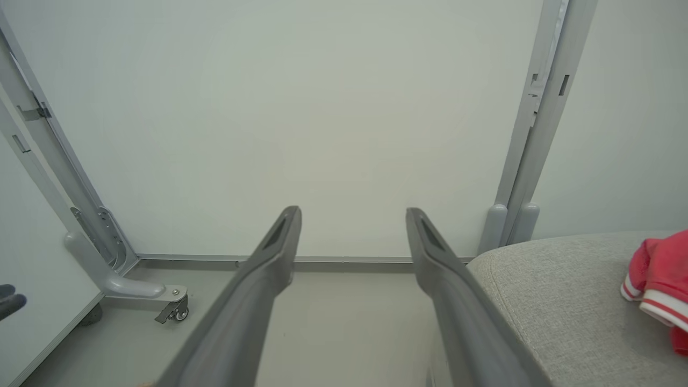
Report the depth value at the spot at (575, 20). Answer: About 15.6in
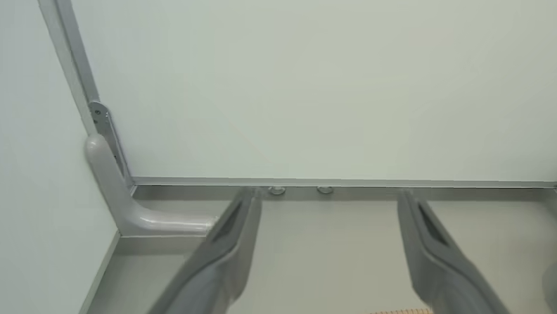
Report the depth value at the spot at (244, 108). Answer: About 23.6in
